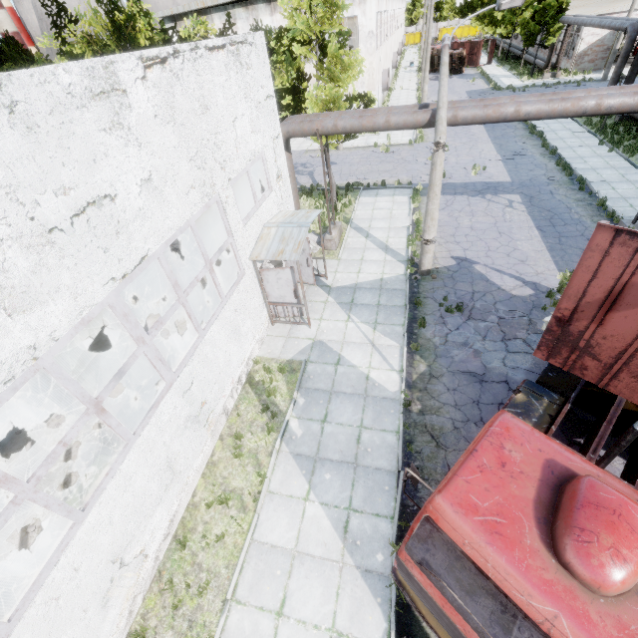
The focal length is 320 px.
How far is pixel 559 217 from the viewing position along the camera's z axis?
49.0 feet

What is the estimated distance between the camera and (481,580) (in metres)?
4.11

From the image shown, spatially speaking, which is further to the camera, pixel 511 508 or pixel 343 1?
pixel 343 1

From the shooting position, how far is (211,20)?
27.7 meters

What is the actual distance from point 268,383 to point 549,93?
1314 cm

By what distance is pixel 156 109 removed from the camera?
231 inches

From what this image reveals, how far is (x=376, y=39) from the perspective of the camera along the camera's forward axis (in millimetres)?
28984

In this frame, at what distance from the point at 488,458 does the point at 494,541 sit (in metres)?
0.90

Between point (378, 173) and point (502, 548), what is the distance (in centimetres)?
2215

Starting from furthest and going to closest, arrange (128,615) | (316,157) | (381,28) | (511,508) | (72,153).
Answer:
(381,28)
(316,157)
(128,615)
(72,153)
(511,508)

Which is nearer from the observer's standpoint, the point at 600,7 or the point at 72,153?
the point at 72,153

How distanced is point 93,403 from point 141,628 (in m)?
4.53

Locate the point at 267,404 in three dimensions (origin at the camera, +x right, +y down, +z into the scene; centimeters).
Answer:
(-146, 242, 907)

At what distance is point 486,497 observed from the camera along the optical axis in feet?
12.2

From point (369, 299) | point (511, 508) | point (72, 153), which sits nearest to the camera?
point (511, 508)

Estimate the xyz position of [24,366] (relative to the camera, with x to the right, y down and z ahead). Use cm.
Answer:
(-376, 60, 407)

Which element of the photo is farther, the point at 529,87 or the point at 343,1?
the point at 529,87

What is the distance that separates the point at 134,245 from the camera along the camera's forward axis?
18.4 feet

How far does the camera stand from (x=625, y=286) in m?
4.05

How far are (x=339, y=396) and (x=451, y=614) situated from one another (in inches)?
220

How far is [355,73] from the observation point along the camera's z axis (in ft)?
47.0

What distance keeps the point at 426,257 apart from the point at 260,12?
94.0 ft

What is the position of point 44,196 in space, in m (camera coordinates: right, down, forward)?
(-3.58, -1.59, 4.16)
